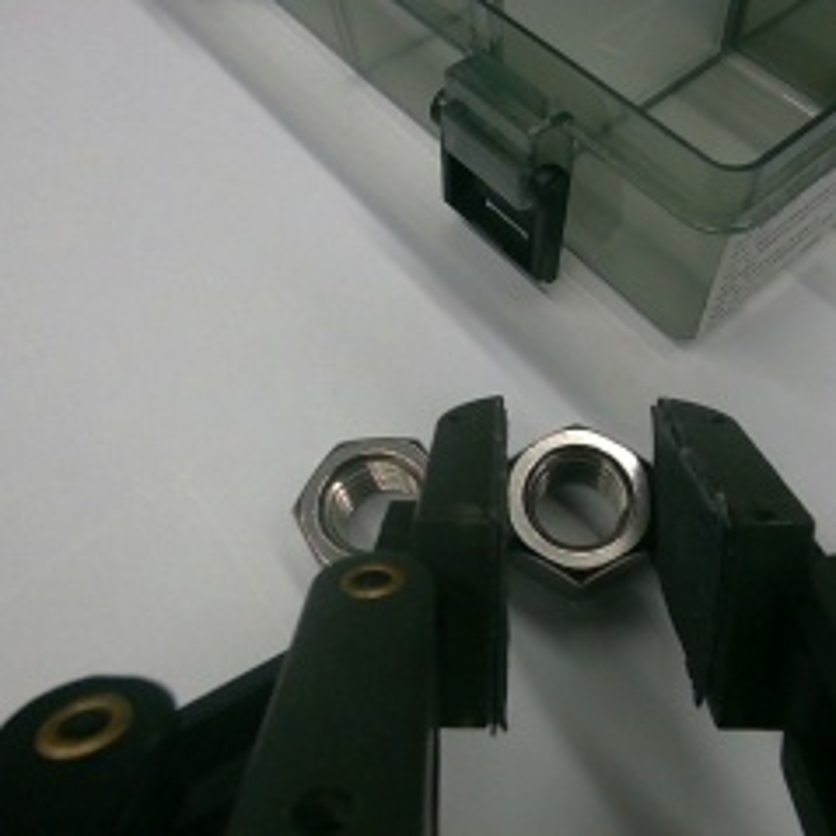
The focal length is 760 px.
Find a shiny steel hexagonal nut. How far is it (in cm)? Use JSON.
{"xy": [372, 470], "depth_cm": 10.2}
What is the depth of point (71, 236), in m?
0.15
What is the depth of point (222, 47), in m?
0.17
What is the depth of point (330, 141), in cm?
15.7
